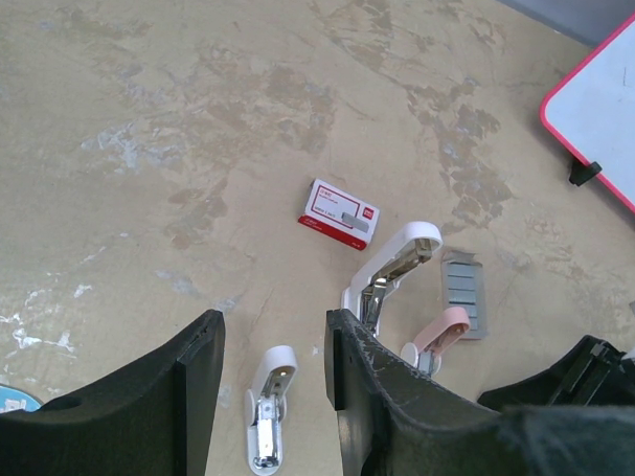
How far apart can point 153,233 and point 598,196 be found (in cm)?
53.3

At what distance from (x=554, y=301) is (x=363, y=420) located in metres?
0.491

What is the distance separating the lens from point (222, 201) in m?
0.384

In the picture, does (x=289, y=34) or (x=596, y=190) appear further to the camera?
(x=596, y=190)

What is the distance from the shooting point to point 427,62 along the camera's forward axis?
514 mm

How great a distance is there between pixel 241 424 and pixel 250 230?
0.157m

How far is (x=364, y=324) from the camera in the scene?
0.374 metres

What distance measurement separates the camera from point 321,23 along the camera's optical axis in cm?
47.0

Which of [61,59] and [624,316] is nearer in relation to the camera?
[61,59]

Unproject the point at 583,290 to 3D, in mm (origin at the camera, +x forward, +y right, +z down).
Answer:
(524, 306, 60)

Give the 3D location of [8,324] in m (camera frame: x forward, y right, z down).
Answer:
(0.304, -0.216, 0.061)

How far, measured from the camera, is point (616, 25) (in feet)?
2.076

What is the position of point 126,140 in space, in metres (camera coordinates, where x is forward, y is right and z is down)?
(0.365, -0.158, -0.080)

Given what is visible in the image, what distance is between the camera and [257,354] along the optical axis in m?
0.366

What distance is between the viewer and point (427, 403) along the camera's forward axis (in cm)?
7.5

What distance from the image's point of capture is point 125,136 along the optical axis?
1.199 feet

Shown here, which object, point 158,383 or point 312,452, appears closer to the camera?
point 158,383

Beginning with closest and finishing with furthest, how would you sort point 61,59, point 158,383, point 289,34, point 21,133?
point 158,383
point 21,133
point 61,59
point 289,34

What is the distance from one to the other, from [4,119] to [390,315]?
0.358m

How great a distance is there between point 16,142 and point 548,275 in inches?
20.90

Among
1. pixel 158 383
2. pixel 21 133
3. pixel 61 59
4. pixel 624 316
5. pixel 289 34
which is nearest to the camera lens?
pixel 158 383

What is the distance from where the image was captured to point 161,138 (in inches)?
14.83

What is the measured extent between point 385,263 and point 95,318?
0.220m
